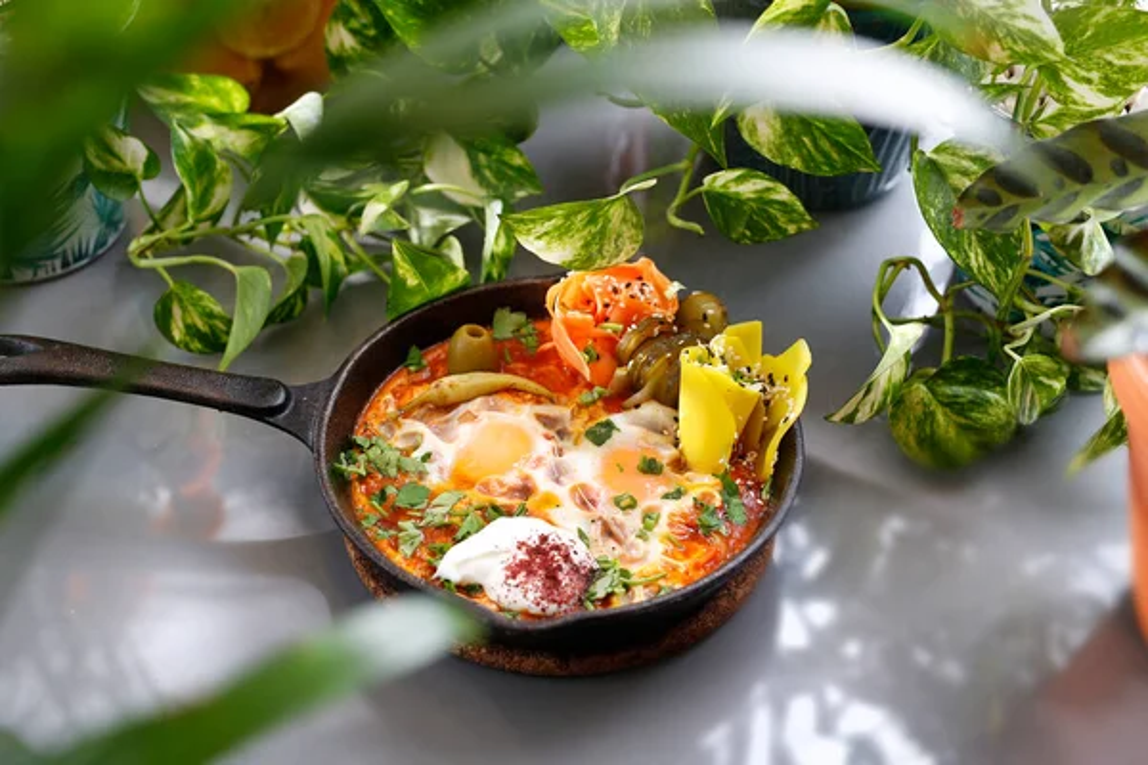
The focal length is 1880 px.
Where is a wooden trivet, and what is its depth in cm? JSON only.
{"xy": [611, 656], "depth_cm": 73.7}
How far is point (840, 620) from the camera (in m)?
0.776
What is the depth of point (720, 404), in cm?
76.2
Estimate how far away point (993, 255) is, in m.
0.789
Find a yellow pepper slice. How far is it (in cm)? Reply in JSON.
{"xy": [783, 398], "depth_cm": 77.6}
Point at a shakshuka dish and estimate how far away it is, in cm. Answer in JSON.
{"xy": [576, 446], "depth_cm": 79.9}
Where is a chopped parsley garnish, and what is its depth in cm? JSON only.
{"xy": [377, 459], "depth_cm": 78.9}
